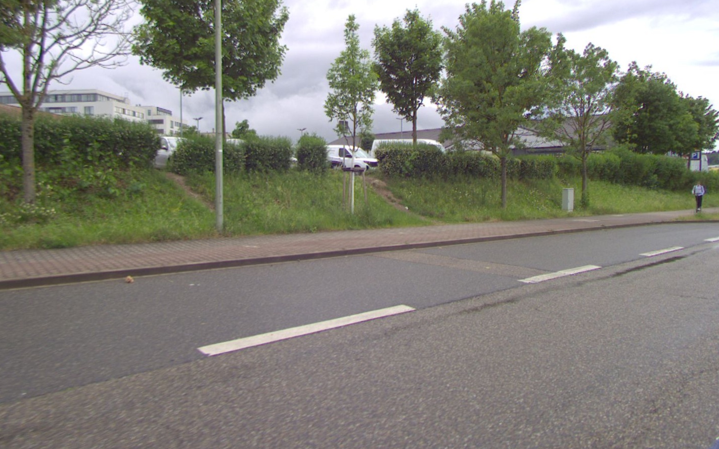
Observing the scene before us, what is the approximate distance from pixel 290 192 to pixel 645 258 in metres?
10.5

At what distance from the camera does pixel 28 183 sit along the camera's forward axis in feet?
39.4

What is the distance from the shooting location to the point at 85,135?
44.1 feet

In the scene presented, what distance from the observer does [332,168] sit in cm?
2183

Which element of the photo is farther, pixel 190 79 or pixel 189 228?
pixel 190 79

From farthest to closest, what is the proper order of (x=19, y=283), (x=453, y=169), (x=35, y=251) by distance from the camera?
(x=453, y=169)
(x=35, y=251)
(x=19, y=283)

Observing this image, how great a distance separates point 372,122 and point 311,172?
3.89m

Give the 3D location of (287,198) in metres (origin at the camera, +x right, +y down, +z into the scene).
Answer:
(-2.41, -0.83, 16.82)

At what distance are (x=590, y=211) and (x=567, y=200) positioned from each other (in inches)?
51.2

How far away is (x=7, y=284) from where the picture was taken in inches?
266

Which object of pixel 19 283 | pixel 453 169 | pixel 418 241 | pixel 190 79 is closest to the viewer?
pixel 19 283

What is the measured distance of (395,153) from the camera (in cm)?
2223

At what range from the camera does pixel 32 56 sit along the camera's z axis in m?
9.87

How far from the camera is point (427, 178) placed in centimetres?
2405

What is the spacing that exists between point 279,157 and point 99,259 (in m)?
10.2

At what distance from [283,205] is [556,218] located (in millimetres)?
12230

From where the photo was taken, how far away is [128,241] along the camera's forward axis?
34.7 feet

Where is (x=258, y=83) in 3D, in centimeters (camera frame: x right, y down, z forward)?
(-387, -519, 1871)

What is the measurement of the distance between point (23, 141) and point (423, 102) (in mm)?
18298

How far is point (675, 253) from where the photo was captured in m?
13.0

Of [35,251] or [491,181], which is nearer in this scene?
[35,251]

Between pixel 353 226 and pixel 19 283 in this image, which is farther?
pixel 353 226

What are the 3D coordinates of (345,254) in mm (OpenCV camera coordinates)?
(-307, 618, 10805)
